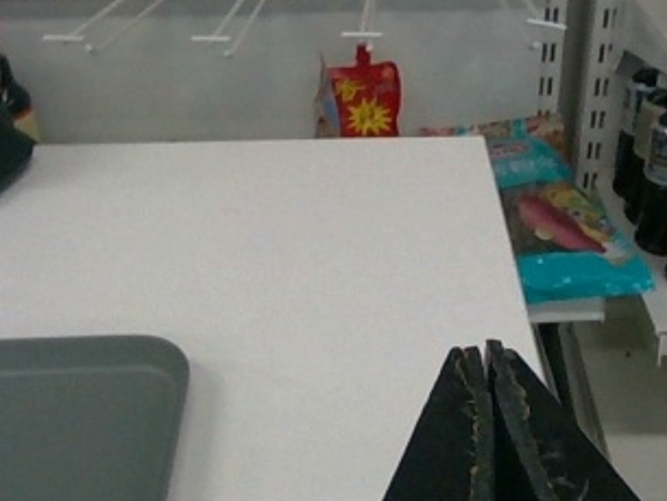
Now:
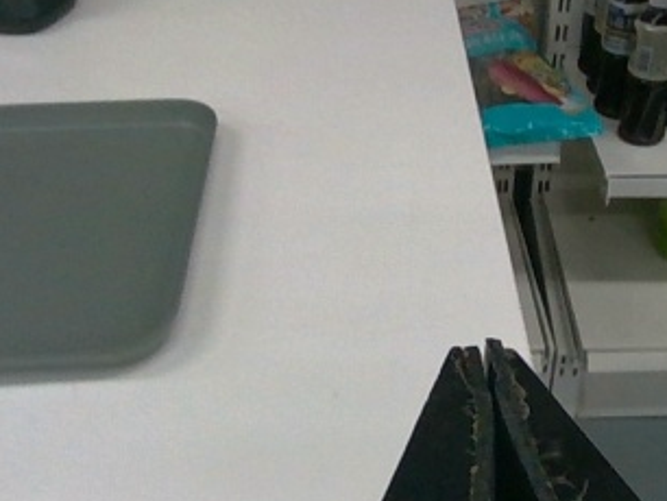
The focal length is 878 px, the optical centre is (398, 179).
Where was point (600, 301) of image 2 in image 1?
[643, 463]
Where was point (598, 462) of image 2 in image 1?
on the gripper
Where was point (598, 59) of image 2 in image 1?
[640, 189]
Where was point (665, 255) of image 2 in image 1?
out of view
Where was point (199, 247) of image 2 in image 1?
out of view
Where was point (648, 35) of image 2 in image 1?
out of view
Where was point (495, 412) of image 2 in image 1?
on the gripper
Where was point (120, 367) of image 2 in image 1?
out of view
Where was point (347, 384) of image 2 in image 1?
out of view
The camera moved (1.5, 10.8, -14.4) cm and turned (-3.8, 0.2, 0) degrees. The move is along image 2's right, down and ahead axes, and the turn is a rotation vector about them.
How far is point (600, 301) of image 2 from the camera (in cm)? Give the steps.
Match in image 1: (643, 463)
Lens distortion: small
Without the rotation = (643, 463) rotated by (3.8, -0.2, 0) degrees = (635, 400)
Disparity in y = 400 - 301 = 99 px
Pixels from centre = 400 - 179 = 221 px
Depth = (focal length * move down - pixels from centre * move ahead) / disparity = (878 * 10.8 - 221 * (-14.4)) / 99 = (9482.4 - (-3182.4)) / 99 = 12664.8 / 99 = 127.9 cm
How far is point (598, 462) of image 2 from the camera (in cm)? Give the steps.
Match in image 1: it moves with the camera, so can't triangulate
Depth by eye: about 8.0 cm
